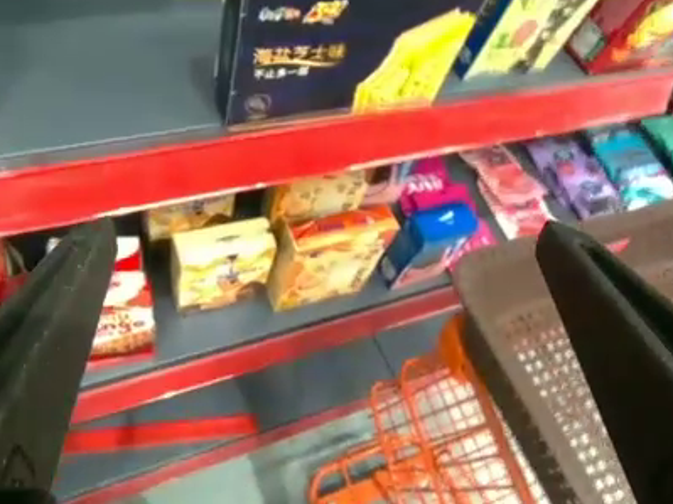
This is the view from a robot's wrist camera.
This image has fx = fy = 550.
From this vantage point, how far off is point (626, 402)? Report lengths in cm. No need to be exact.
9
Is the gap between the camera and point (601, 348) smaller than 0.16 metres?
Yes
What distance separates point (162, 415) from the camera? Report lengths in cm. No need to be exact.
97
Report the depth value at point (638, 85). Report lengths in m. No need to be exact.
0.51
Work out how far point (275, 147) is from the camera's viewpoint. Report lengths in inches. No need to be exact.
14
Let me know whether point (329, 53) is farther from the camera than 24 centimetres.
Yes
